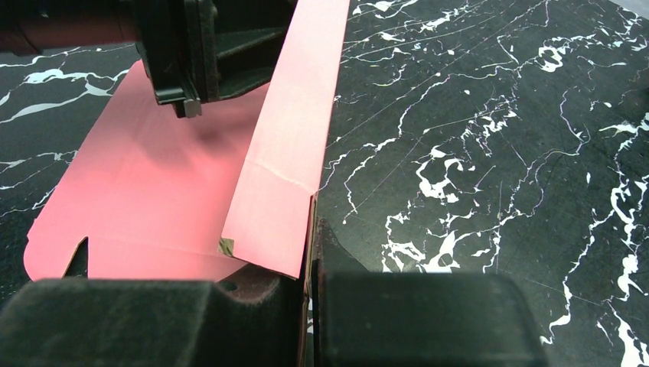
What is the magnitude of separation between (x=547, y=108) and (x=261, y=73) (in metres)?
0.23

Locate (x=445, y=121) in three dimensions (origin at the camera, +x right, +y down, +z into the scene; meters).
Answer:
(0.086, -0.046, 0.235)

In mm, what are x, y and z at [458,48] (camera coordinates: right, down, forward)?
(115, -120, 286)

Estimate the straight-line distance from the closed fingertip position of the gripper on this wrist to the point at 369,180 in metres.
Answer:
0.07

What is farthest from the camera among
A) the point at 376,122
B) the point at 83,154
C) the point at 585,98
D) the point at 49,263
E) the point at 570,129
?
the point at 585,98

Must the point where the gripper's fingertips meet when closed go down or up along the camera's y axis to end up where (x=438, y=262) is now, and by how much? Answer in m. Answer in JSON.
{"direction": "down", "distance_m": 0.023}

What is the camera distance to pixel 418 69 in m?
0.26

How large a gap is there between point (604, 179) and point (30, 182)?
1.149ft

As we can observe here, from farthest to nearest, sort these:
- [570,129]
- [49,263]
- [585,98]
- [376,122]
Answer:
[585,98]
[570,129]
[376,122]
[49,263]

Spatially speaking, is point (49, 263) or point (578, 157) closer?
point (49, 263)

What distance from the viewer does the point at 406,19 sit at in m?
0.30

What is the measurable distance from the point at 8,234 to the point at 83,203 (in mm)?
33

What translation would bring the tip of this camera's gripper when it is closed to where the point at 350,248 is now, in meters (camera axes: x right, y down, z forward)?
(0.021, 0.015, 0.026)

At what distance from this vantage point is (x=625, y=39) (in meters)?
0.34

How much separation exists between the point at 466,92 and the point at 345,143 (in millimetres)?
115

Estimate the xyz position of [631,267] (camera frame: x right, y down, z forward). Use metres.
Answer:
(0.179, 0.047, 0.192)

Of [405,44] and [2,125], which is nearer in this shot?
[2,125]

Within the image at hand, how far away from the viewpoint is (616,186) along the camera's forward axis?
225 millimetres

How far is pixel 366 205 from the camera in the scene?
0.624 feet

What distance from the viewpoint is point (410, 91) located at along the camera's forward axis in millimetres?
248

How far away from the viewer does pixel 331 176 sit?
198mm

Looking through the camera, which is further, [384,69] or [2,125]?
[384,69]

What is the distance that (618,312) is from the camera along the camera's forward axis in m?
0.18

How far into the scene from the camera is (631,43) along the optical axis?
0.33 metres

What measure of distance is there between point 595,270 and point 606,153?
104mm

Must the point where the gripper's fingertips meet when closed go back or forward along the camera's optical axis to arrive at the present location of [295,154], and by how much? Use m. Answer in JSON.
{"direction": "back", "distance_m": 0.043}

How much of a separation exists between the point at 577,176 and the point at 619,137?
0.222ft
